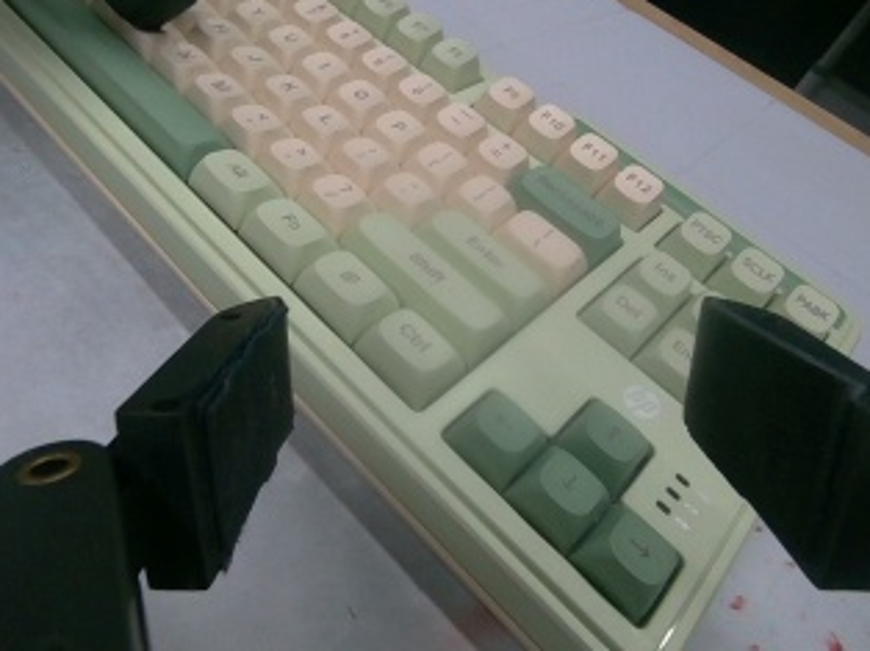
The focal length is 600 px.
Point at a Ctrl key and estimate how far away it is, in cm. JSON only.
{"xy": [405, 347], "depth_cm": 14.3}
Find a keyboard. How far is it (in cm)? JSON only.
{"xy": [350, 173], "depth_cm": 18.1}
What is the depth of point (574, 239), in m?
0.183
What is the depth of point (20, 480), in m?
0.063
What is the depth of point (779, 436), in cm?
7.8
